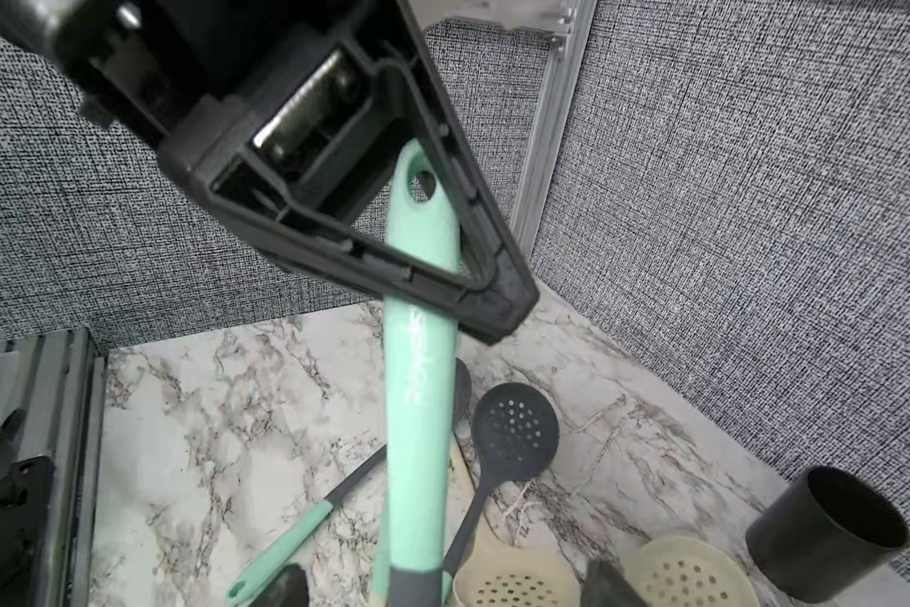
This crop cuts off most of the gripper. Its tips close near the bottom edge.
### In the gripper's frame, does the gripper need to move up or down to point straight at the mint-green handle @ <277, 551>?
Down.

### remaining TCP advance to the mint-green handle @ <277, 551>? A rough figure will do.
0.19m.

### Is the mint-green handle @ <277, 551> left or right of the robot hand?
Left.

